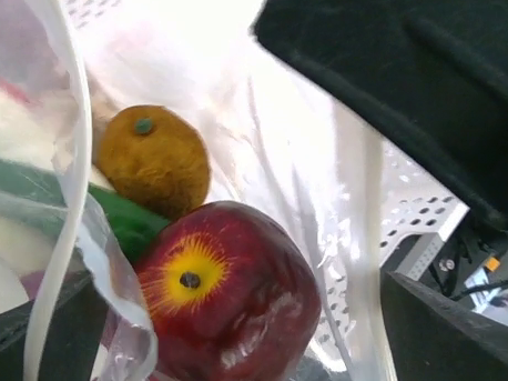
Question: If a push sent the long green pepper at [123, 220] sliding away from the dark-red bulb at [226, 300], which direction would it head from the camera's viewpoint, left or right?
[a] right
[b] left
Answer: [b]

Question: If you edit the photo so the long green pepper at [123, 220] and the dark-red bulb at [226, 300] trade places, would the long green pepper at [123, 220] then be on the left or right of the dark-red bulb at [226, 300]?
[a] left
[b] right
Answer: [b]

Question: If you slide a sheet of paper down over the printed photo from its top edge, which of the dark-red bulb at [226, 300] or the long green pepper at [123, 220] gets hidden first?
[a] the long green pepper
[b] the dark-red bulb
Answer: [a]

